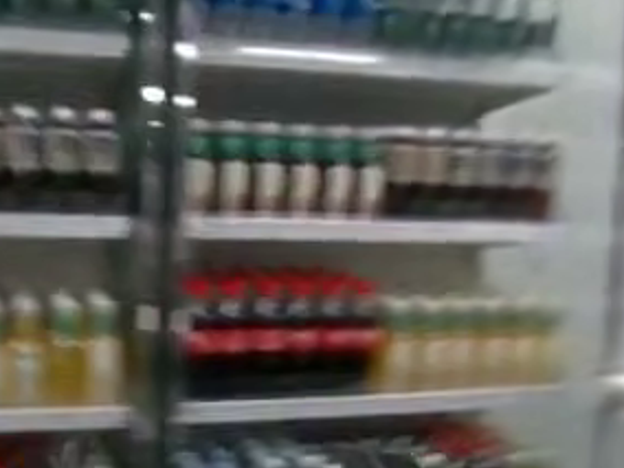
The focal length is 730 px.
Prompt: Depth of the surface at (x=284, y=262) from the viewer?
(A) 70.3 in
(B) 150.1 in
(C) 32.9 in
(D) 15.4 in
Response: A

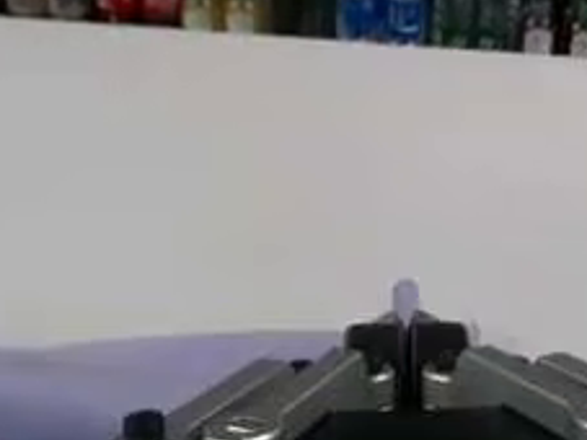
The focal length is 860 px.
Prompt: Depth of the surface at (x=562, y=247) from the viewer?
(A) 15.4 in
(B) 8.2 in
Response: A

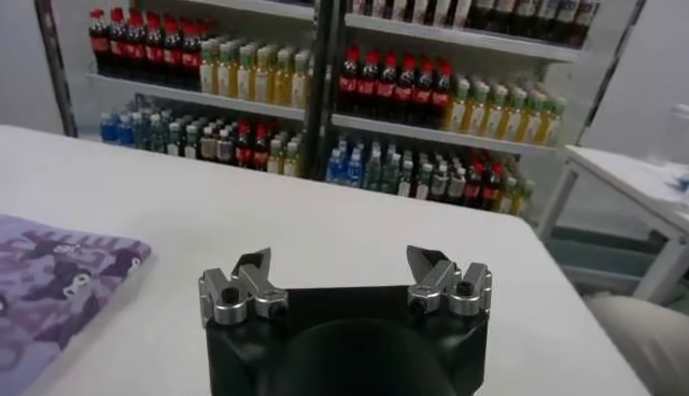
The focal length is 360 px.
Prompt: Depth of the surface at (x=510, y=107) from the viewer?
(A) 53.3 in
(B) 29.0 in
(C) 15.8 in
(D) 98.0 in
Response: A

